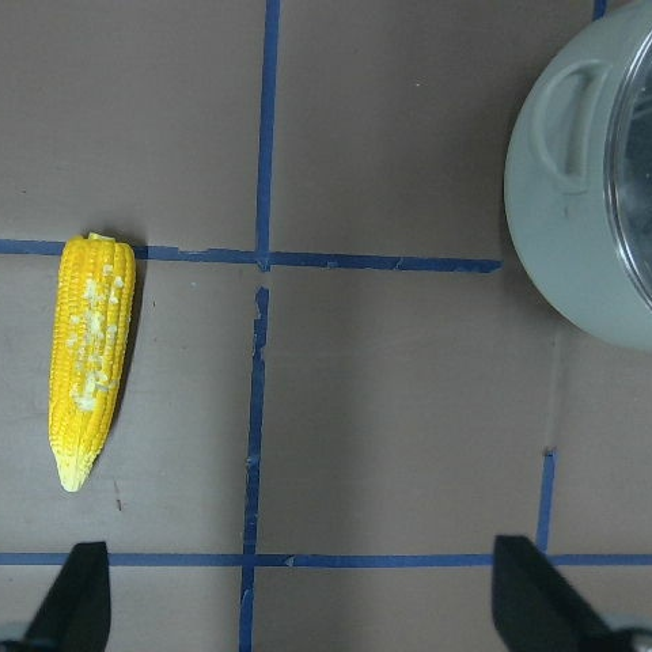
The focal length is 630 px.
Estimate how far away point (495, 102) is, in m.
0.468
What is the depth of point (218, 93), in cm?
45.3
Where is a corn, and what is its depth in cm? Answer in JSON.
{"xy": [97, 268], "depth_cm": 42.2}
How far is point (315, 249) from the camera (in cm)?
47.2
